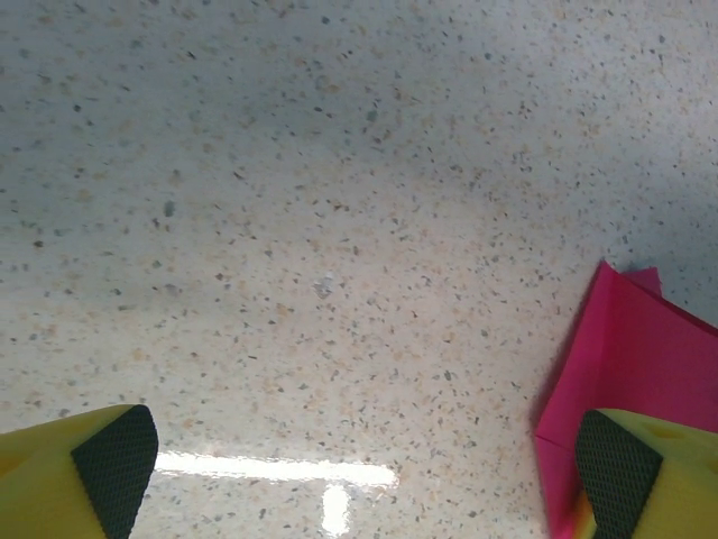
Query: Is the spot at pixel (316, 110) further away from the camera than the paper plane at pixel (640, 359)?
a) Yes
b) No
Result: b
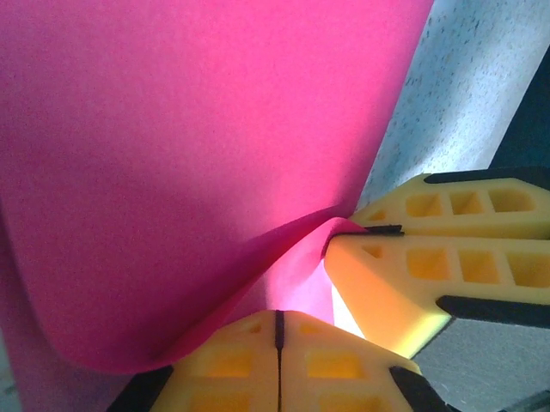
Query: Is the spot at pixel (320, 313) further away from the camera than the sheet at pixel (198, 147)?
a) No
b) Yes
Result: b
